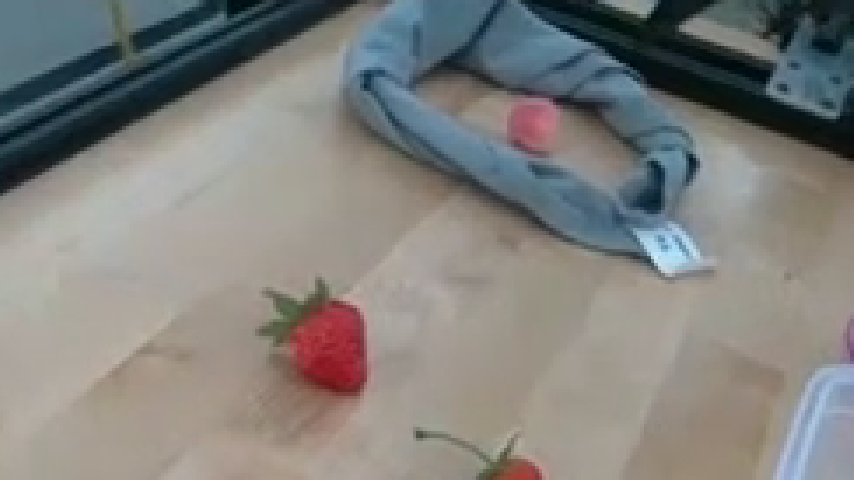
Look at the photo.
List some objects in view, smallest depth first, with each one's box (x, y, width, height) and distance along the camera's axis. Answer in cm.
- red strawberry: [259, 280, 109, 112], 43.9 cm
- pink ball: [508, 98, 52, 56], 65.4 cm

